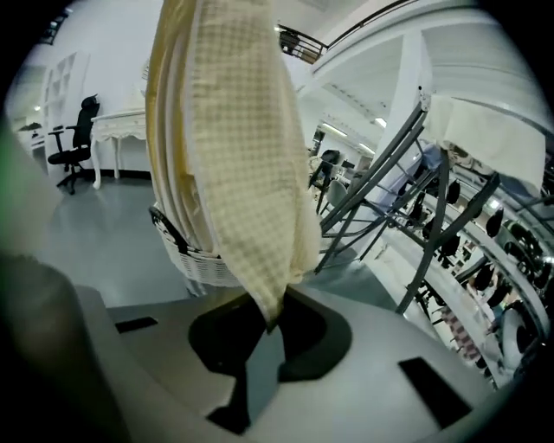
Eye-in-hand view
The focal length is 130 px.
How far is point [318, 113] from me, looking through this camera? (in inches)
Close to 134.6 inches.
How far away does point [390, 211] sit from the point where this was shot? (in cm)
About 56.6 centimeters.
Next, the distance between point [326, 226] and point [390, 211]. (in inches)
Roughly 16.1 inches in a straight line.
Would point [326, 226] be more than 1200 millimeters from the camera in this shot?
No
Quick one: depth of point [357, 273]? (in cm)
It's roughly 85.5 centimeters from the lens.
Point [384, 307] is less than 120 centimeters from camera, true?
Yes
